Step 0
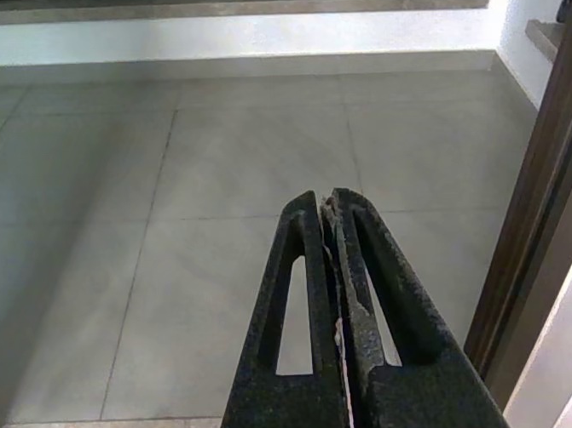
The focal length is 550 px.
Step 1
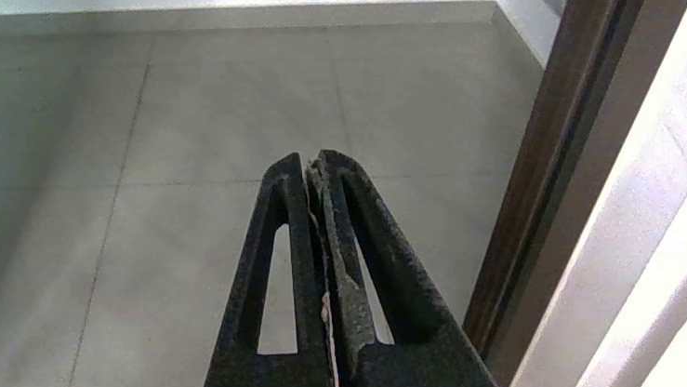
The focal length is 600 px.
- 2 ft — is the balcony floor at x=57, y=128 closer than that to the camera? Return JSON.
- {"result": false}
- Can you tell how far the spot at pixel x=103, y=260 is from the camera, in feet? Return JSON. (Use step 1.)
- {"result_ft": 4}
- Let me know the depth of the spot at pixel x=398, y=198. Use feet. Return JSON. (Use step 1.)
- {"result_ft": 4}
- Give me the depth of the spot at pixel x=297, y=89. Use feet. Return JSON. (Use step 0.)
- {"result_ft": 6}
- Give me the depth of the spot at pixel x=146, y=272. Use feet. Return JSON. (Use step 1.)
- {"result_ft": 4}
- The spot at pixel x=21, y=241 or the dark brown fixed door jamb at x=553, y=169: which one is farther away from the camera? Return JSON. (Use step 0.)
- {"result": "spot at pixel x=21, y=241"}
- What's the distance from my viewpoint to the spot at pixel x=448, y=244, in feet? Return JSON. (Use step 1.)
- {"result_ft": 4}
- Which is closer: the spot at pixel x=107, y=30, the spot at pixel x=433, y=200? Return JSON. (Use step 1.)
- {"result": "spot at pixel x=433, y=200"}
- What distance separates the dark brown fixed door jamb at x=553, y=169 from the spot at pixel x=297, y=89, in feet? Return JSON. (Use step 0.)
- {"result_ft": 4}
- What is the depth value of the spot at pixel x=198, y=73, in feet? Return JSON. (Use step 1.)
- {"result_ft": 5}
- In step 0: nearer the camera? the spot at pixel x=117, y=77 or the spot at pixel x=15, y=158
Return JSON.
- {"result": "spot at pixel x=15, y=158"}
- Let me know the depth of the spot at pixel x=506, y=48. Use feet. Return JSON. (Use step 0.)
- {"result_ft": 6}
